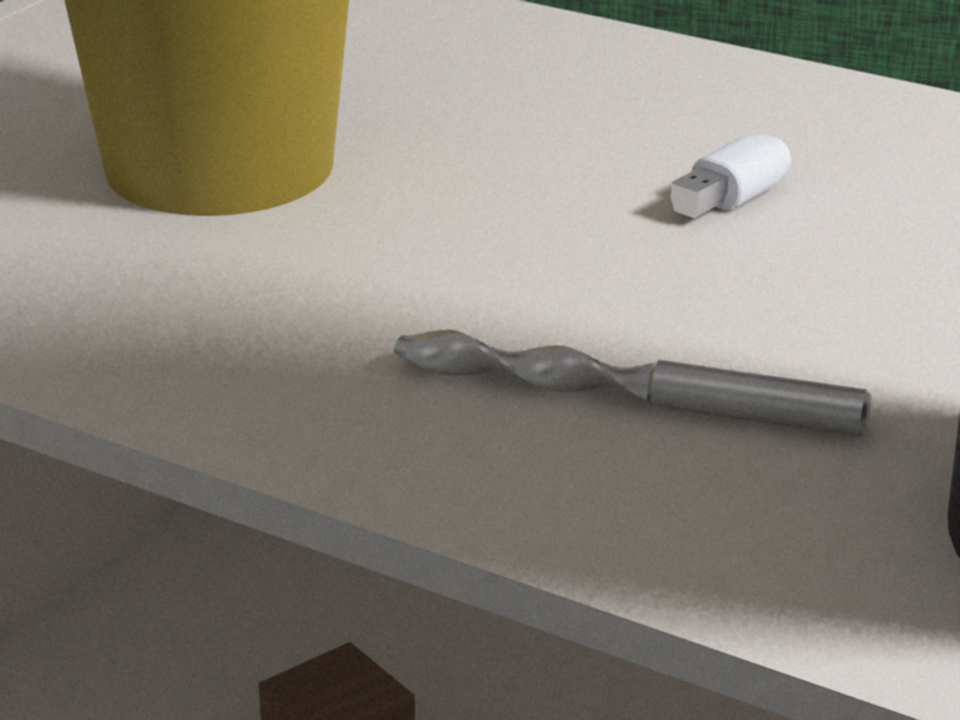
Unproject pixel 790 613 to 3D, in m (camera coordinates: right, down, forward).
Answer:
(0.055, 0.045, 0.396)

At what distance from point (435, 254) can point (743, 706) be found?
0.238m

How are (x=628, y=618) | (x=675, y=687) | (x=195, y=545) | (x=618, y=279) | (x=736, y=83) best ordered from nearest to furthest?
(x=628, y=618) → (x=618, y=279) → (x=736, y=83) → (x=675, y=687) → (x=195, y=545)

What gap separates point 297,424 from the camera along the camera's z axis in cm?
45.2

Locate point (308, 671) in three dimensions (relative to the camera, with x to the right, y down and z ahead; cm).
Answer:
(-5.0, 9.1, 65.8)

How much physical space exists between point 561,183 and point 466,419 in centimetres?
11.4

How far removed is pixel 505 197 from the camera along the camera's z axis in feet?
1.786

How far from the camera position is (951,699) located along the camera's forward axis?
0.375m

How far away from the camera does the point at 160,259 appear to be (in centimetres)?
51.6

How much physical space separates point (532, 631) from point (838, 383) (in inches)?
11.07

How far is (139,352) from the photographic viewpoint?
478 mm

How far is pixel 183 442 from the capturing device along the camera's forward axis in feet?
1.465

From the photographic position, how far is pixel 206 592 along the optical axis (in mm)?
748

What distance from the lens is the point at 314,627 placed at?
73.1 centimetres

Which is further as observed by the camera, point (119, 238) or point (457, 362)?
point (119, 238)

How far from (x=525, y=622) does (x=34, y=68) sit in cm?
27.7

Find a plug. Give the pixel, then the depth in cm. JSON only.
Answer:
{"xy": [731, 175], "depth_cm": 53.1}

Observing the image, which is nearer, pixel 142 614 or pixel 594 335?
pixel 594 335
